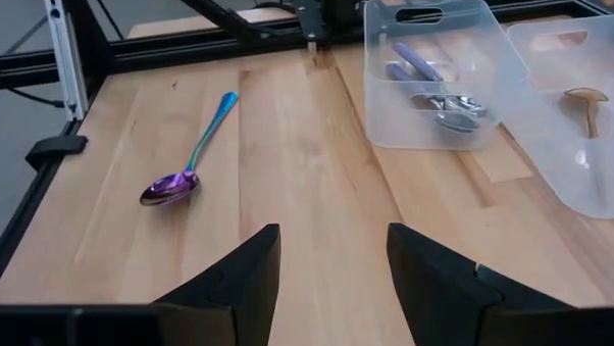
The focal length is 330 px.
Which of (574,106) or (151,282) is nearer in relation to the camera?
(151,282)

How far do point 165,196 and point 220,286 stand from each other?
25.0cm

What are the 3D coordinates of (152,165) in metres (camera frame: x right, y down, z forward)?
(-0.163, -0.008, 0.348)

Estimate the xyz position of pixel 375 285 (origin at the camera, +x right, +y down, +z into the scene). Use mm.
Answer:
(51, 83, 244)

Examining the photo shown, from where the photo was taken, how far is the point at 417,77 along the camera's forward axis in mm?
412

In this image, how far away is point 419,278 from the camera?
0.271 feet

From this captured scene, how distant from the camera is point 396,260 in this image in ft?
0.318

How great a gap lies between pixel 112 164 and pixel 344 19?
0.370m

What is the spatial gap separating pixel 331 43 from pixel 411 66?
134 mm

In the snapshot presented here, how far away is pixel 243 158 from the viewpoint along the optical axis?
0.347 m

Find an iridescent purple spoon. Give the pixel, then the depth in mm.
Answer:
(171, 188), 297 mm

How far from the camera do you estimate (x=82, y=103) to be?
42.0 cm

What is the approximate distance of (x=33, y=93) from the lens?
471 mm

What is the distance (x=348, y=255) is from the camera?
0.861 ft

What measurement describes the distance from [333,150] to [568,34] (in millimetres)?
416

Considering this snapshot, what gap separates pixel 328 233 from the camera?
0.278m

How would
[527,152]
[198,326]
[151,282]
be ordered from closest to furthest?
1. [198,326]
2. [151,282]
3. [527,152]

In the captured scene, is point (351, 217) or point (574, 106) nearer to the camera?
point (351, 217)
